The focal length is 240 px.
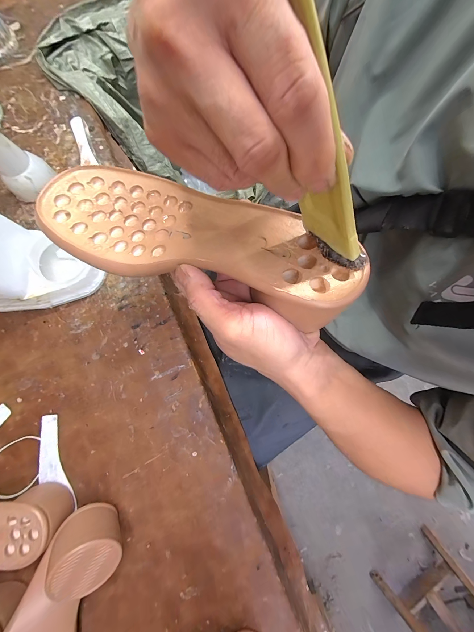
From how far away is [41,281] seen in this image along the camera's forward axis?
321mm

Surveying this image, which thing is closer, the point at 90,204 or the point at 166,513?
the point at 90,204

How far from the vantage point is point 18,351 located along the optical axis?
1.143ft

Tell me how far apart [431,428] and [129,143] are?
650mm

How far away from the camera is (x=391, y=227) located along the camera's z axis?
204mm

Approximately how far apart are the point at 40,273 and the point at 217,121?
34.6cm

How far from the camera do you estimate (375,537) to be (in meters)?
0.916

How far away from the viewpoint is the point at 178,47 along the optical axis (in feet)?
0.252

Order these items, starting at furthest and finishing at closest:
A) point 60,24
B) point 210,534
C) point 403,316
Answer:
point 60,24 → point 210,534 → point 403,316

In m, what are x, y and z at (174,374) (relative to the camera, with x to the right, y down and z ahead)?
(-0.091, 0.085, 0.345)

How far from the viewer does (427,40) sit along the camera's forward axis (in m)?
0.160

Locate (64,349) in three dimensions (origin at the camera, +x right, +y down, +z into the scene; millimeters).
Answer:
(-251, 49, 349)

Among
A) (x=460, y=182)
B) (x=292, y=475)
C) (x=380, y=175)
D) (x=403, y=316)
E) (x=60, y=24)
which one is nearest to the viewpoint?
(x=460, y=182)

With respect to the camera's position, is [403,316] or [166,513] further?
[166,513]

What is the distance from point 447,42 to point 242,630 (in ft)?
1.921

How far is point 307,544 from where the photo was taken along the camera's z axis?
0.929m

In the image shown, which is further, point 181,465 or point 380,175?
point 181,465

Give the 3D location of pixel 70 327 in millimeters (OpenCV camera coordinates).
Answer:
(-246, 16, 355)

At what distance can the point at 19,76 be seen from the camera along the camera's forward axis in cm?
43.2

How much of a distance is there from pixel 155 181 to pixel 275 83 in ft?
0.523

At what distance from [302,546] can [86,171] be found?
1310 mm

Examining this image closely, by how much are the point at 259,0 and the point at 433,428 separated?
0.311 metres

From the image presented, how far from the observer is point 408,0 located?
0.157m
